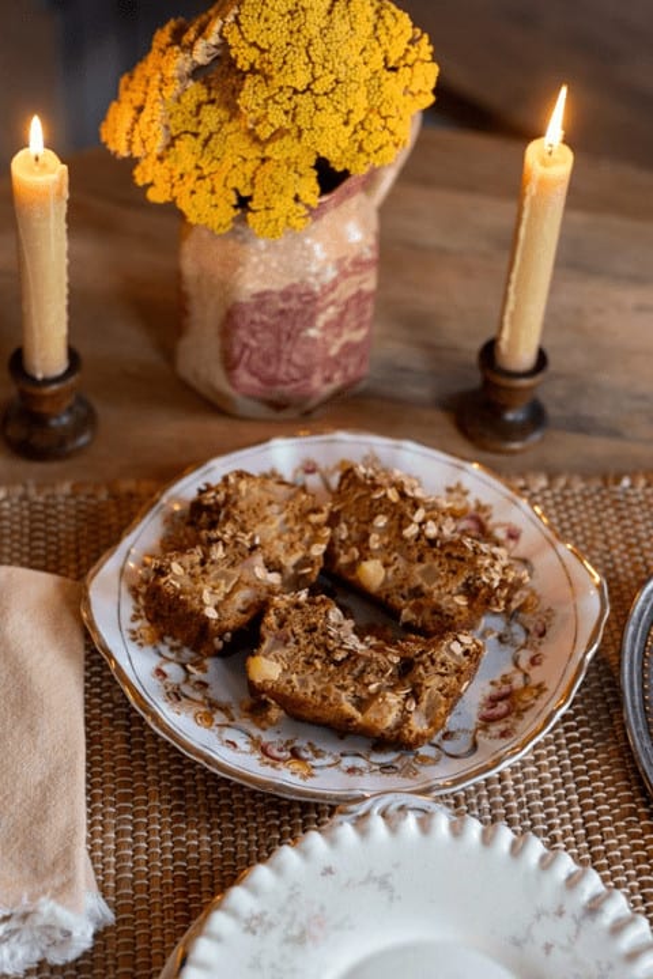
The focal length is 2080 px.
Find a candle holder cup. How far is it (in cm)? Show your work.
Location: (504, 405)
Opposite edges: (495, 450), (540, 347)
Apparent span = sqrt((540 - 495)^2 + (450 - 347)^2) = 112 px
Physical span: about 5.9 cm
Depth = focal length * physical span / apparent span = 2080 * 5.9 / 112 = 109.6 cm
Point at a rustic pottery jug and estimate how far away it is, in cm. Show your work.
Location: (285, 305)
Opposite edges: (206, 394), (418, 117)
Apparent span = sqrt((418 - 206)^2 + (394 - 117)^2) = 349 px
Physical span: about 17.6 cm
Depth = focal length * physical span / apparent span = 2080 * 17.6 / 349 = 104.9 cm
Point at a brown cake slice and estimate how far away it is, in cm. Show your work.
Location: (358, 673)
Opposite edges: (257, 649), (459, 695)
Apparent span = sqrt((459 - 257)^2 + (695 - 649)^2) = 207 px
Physical span: about 9.0 cm
Depth = focal length * physical span / apparent span = 2080 * 9.0 / 207 = 90.4 cm
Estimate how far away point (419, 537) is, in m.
0.963
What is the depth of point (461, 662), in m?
0.919
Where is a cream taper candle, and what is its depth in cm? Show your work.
Location: (533, 246)
Opposite edges: (514, 371), (563, 86)
Apparent span = sqrt((563 - 514)^2 + (371 - 86)^2) = 289 px
Physical span: about 14.1 cm
Depth = focal length * physical span / apparent span = 2080 * 14.1 / 289 = 101.5 cm
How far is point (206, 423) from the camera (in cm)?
109.1
